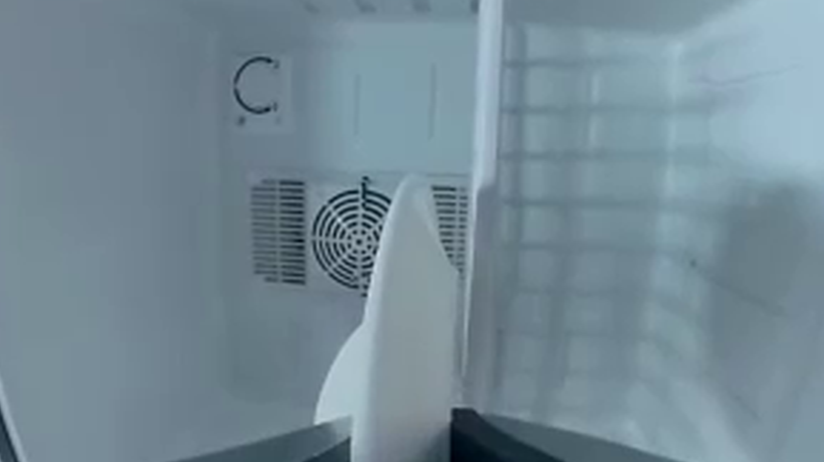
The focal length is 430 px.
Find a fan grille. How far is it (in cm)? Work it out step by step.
Position in the image: (340, 229)
Opposite edges: (333, 282), (359, 179)
Apparent span = sqrt((359 - 333)^2 + (282 - 179)^2) = 106 px
Physical span: about 8.6 cm
Distance from the camera = focal length * physical span / apparent span = 430 * 8.6 / 106 = 34.9 cm
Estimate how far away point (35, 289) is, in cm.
18.1
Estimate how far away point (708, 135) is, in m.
0.27
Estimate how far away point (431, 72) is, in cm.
31.6
